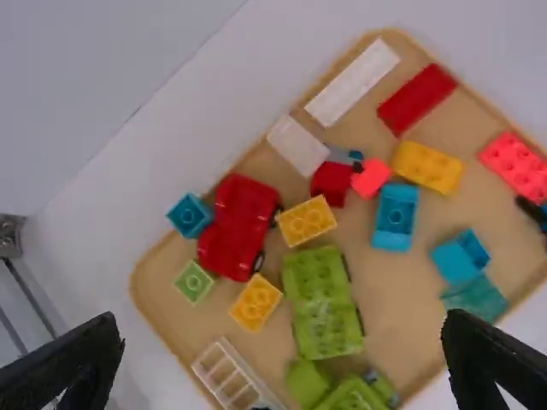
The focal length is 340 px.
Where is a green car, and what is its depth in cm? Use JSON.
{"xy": [320, 301], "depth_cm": 29.8}
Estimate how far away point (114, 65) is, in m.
0.32
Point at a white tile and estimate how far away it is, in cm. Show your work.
Position in the image: (352, 83)
Endpoints: (315, 118), (390, 48)
Size in pixels = sqrt((390 - 315)**2 + (118 - 48)**2) = 103 px
Actual size ~ 9.9 cm
Depth = focal length * actual size / size in pixels = 340 * 9.9 / 103 = 32.7 cm
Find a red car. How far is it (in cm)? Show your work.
Position in the image: (238, 225)
Endpoints: (218, 275), (255, 180)
Size in pixels = sqrt((255 - 218)**2 + (275 - 180)**2) = 102 px
Actual size ~ 9.7 cm
Depth = focal length * actual size / size in pixels = 340 * 9.7 / 102 = 32.3 cm
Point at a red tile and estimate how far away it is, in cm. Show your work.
Position in the image: (418, 99)
Endpoints: (385, 124), (447, 72)
Size in pixels = sqrt((447 - 385)**2 + (124 - 72)**2) = 81 px
Actual size ~ 6.8 cm
Depth = focal length * actual size / size in pixels = 340 * 6.8 / 81 = 28.5 cm
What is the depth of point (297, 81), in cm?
34.3
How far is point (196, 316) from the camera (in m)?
0.34
